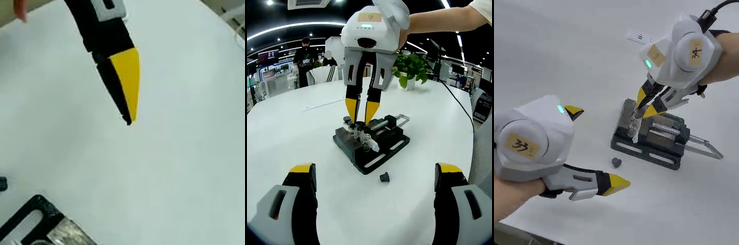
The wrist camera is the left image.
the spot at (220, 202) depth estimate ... 247 millimetres
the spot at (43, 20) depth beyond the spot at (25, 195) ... 97 millimetres
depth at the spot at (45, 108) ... 217 millimetres
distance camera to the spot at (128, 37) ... 148 millimetres
